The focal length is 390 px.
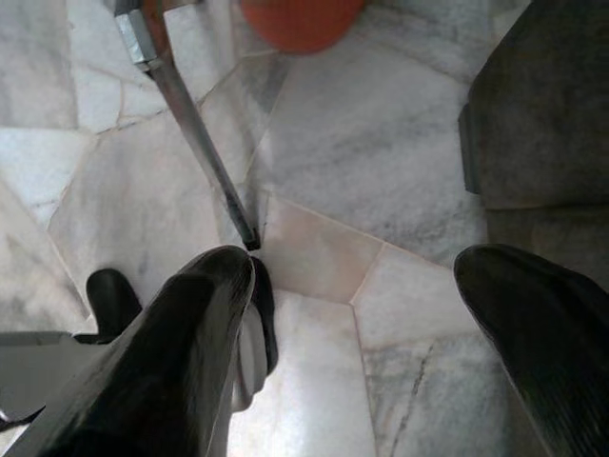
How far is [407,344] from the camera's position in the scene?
627 mm

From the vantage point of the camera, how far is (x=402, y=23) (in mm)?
622

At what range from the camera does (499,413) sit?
2.039 feet

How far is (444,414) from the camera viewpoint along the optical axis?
2.057ft

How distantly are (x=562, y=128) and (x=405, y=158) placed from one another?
30.8cm

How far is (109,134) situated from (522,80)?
59.4 cm

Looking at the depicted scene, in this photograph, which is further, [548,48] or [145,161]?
[145,161]

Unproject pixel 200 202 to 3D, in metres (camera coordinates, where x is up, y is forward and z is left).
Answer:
(0.037, 0.634, 0.171)

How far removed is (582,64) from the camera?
294 mm

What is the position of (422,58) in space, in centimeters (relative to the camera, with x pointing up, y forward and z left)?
(26.8, 62.1, -19.0)

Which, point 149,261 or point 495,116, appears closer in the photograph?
point 495,116

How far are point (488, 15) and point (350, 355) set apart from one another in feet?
1.939

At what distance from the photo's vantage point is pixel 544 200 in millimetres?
356

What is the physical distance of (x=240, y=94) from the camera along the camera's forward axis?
63.0 cm

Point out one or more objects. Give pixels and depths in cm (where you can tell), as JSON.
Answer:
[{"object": "thin metal bar", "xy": [195, 144], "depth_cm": 40.8}, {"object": "bin", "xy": [300, 18]}]

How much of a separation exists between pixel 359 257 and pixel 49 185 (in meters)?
0.527

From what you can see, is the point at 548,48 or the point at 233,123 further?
the point at 233,123

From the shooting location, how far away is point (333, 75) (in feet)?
2.050
